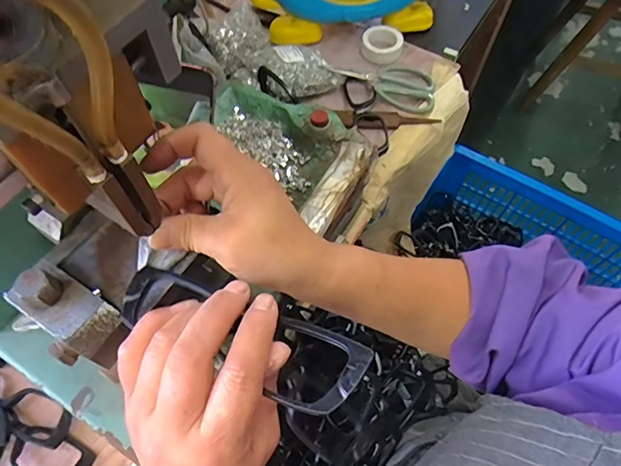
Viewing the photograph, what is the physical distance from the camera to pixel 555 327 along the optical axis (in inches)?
11.45

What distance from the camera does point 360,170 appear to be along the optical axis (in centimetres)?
45.6

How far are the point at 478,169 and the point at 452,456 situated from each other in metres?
0.816

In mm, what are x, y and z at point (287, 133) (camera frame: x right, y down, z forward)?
(-25, -106, 485)

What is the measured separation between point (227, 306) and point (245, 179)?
0.073 metres

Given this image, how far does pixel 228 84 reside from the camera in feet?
1.691

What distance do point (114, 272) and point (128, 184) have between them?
0.282 ft

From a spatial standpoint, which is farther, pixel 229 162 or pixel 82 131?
pixel 229 162

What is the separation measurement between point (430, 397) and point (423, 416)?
0.076ft

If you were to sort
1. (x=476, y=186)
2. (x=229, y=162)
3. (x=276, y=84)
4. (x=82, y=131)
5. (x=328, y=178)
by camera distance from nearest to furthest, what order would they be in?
(x=82, y=131)
(x=229, y=162)
(x=328, y=178)
(x=276, y=84)
(x=476, y=186)

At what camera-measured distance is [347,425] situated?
0.451 metres

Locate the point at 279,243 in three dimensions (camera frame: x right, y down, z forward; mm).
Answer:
(-17, 6, 254)

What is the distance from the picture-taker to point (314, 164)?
47.6cm

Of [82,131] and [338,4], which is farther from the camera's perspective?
[338,4]

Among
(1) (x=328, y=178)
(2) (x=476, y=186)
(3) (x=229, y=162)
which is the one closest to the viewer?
(3) (x=229, y=162)

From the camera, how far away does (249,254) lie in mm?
253

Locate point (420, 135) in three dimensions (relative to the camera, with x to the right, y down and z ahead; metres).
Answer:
(0.136, -0.120, 0.564)

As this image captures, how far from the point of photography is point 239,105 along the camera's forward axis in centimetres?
50.6

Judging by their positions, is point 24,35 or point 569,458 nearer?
point 24,35

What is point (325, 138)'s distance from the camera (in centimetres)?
47.5

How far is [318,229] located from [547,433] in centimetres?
24.8

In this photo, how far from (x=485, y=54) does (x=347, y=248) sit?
953mm

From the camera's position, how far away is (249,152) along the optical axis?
48.2 centimetres
